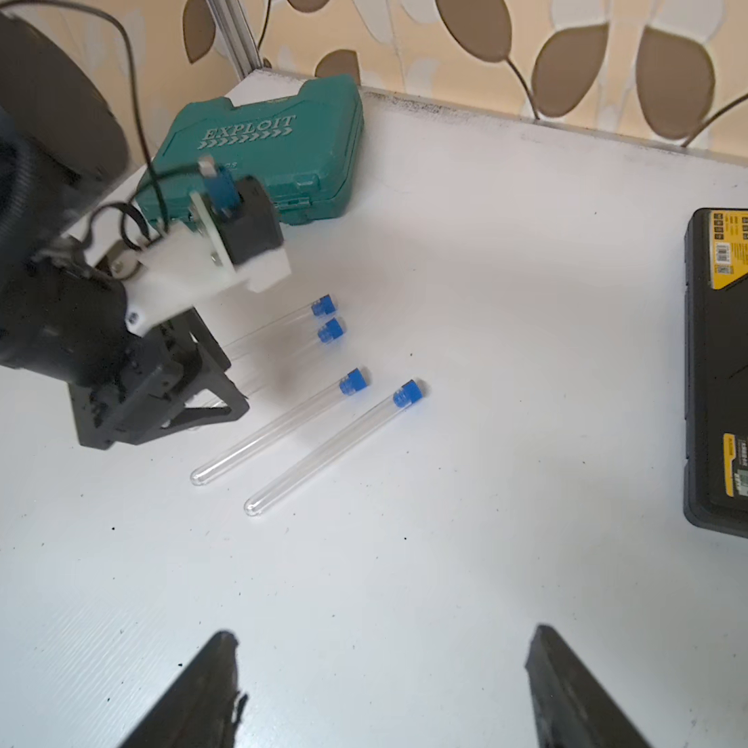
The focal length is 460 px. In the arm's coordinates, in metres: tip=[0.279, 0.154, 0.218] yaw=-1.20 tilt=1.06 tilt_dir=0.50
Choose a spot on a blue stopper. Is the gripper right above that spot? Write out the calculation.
Blue stopper: pixel (350, 382)
Where the gripper would land: (448, 697)
Gap right in the picture ~ -0.065 m
Gap up in the picture ~ 0.213 m
Picture right, in the arm's axes = (cos(yaw), sin(yaw)) = (cos(-1.20), sin(-1.20)) = (0.362, -0.932)
Picture up, in the arm's axes = (-sin(yaw), cos(yaw)) = (0.932, 0.362)
Move = gap right * picture right + gap up * picture up = -0.065 * (0.362, -0.932) + 0.213 * (0.932, 0.362) = (0.175, 0.138) m
Target = tip + move = (0.279, 0.154) + (0.175, 0.138) = (0.454, 0.292) m
Length of the move = sqrt(0.175**2 + 0.138**2) = 0.223 m
Lined up (within 0.02 m)? 0.223 >= 0.02, so no
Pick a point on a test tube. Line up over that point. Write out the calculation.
Test tube: pixel (409, 393)
Where the gripper would land: (448, 697)
Gap right in the picture ~ -0.015 m
Gap up in the picture ~ 0.194 m
Picture right, in the arm's axes = (cos(yaw), sin(yaw)) = (cos(-1.20), sin(-1.20)) = (0.362, -0.932)
Picture up, in the arm's axes = (-sin(yaw), cos(yaw)) = (0.932, 0.362)
Move = gap right * picture right + gap up * picture up = -0.015 * (0.362, -0.932) + 0.194 * (0.932, 0.362) = (0.175, 0.084) m
Target = tip + move = (0.279, 0.154) + (0.175, 0.084) = (0.454, 0.238) m
Length of the move = sqrt(0.175**2 + 0.084**2) = 0.194 m
Lined up already (within 0.02 m)? 0.194 >= 0.02, so no
